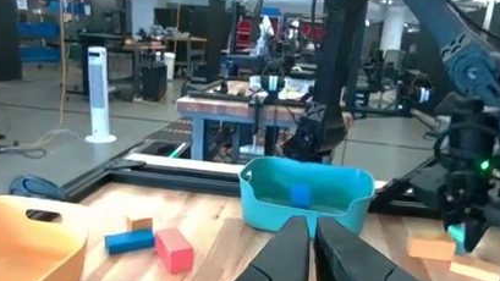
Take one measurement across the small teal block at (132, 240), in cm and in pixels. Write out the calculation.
Real size: about 6.0 cm
Edge pixels: (105, 246), (153, 237)
Size in pixels = sqrt((153 - 105)^2 + (246 - 237)^2) = 49 px
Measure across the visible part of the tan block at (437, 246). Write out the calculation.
Real size: about 6.7 cm
Edge pixels: (406, 246), (455, 246)
Size in pixels = 455 - 406 = 49 px
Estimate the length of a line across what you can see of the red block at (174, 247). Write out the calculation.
Real size: about 5.8 cm
Edge pixels: (174, 229), (174, 273)
Size in pixels = 273 - 229 = 44 px
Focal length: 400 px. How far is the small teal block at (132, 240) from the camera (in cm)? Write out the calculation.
Distance = focal length * real size / size in pixels = 400 * 6.0 / 49 = 49.0 cm
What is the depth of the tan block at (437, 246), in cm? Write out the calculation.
Distance = focal length * real size / size in pixels = 400 * 6.7 / 49 = 54.7 cm
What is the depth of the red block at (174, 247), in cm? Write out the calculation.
Distance = focal length * real size / size in pixels = 400 * 5.8 / 44 = 52.7 cm
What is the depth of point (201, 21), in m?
5.198
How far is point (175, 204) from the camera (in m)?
0.673
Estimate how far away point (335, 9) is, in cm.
61.5
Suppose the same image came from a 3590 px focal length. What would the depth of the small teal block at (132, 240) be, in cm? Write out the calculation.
Distance = focal length * real size / size in pixels = 3590 * 6.0 / 49 = 439.6 cm
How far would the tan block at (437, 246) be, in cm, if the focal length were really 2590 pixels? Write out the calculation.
Distance = focal length * real size / size in pixels = 2590 * 6.7 / 49 = 354.1 cm
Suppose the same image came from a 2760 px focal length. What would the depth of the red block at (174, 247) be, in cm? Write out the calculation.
Distance = focal length * real size / size in pixels = 2760 * 5.8 / 44 = 363.8 cm
